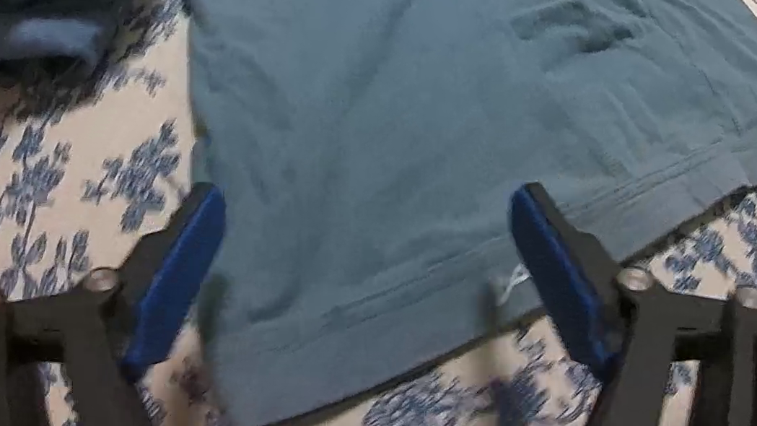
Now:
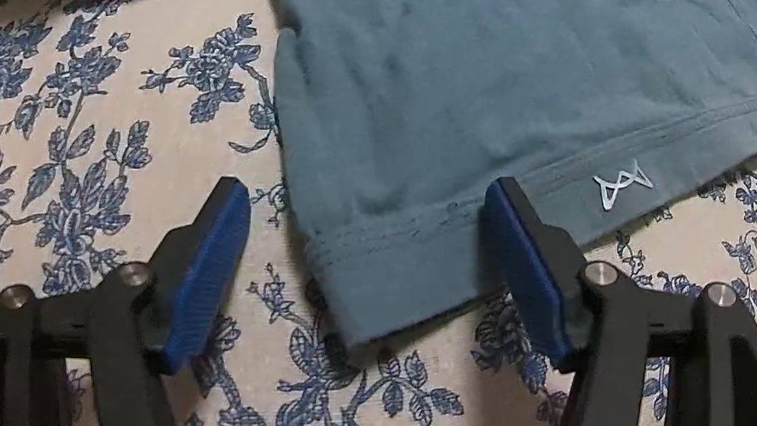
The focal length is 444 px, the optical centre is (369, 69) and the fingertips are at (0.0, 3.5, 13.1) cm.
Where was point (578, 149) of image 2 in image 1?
[473, 244]
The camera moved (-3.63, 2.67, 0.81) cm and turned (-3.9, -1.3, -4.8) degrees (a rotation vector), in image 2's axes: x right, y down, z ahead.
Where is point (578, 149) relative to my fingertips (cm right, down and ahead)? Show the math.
In image 1: (473, 244)
Lens distortion: too large to triangulate
Estimated depth ~ 13.7 cm
Right of the camera ~ 7.1 cm
Down from the camera ~ 2.7 cm
From the fingertips = (right, down, depth) - fingertips = (7.1, 2.7, 13.7) - (0.0, 3.5, 13.1) = (7.1, -0.8, 0.6) cm
Between the fingers? no
